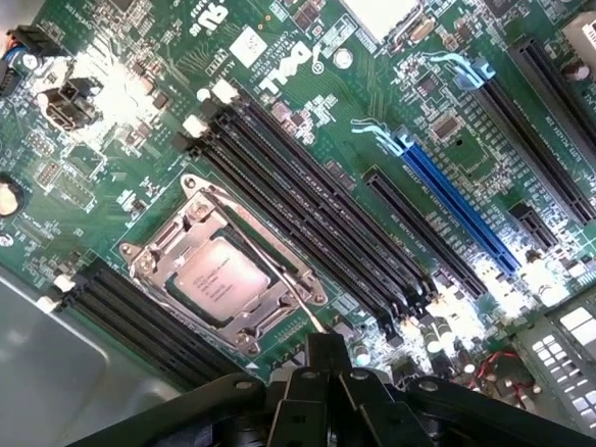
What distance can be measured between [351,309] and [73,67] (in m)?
0.184

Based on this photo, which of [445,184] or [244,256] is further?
[244,256]

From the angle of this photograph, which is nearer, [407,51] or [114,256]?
[407,51]

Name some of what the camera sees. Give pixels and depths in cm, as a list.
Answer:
- thin metal locking lever (288,278): 21.2 cm
- cpu cover (156,260): 21.3 cm
- green motherboard (118,73): 18.1 cm

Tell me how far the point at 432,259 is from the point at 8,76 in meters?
0.224

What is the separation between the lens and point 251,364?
0.247 meters

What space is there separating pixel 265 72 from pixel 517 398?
217 millimetres

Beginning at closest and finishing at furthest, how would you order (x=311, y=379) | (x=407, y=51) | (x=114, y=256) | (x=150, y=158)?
(x=311, y=379), (x=407, y=51), (x=150, y=158), (x=114, y=256)

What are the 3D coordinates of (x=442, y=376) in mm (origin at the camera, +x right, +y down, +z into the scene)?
(83, 88, 230)

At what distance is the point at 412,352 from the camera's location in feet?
0.779

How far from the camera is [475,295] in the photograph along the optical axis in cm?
20.7

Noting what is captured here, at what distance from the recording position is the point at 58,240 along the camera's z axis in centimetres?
21.7

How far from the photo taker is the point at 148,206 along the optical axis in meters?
0.207

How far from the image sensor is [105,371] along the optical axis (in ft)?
0.762

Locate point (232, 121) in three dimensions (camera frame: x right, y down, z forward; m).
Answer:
(-0.030, -0.046, 0.181)

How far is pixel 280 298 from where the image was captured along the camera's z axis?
0.219 m

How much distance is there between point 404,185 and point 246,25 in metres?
0.102

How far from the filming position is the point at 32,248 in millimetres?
220
